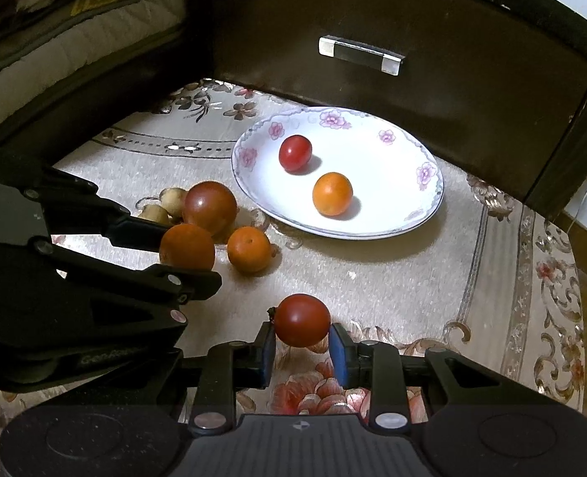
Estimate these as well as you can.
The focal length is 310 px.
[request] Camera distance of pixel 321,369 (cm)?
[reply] 17.0 cm
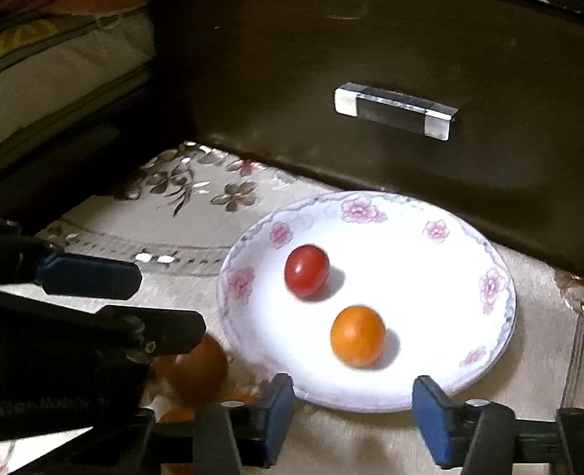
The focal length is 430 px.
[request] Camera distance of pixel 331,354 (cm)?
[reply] 24.2 cm
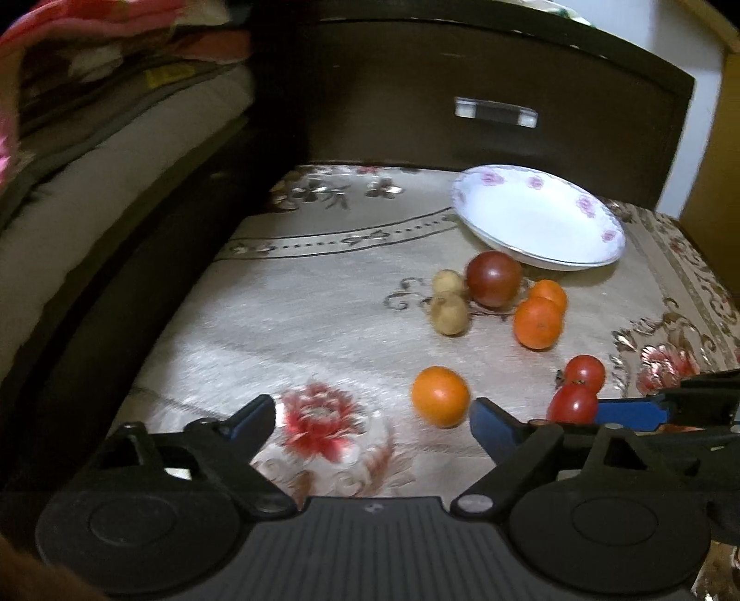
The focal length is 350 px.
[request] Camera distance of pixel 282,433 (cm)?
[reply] 17.8 cm
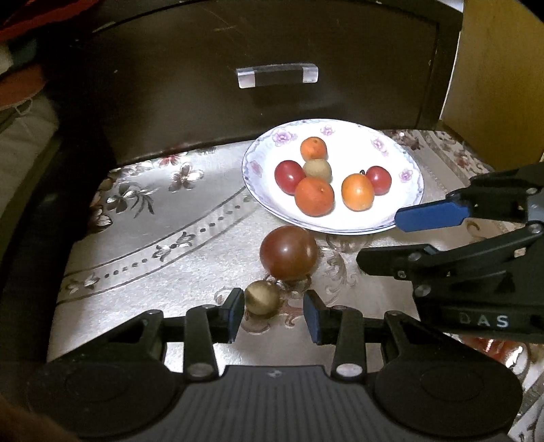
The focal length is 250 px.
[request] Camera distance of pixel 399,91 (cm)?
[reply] 27.6 cm
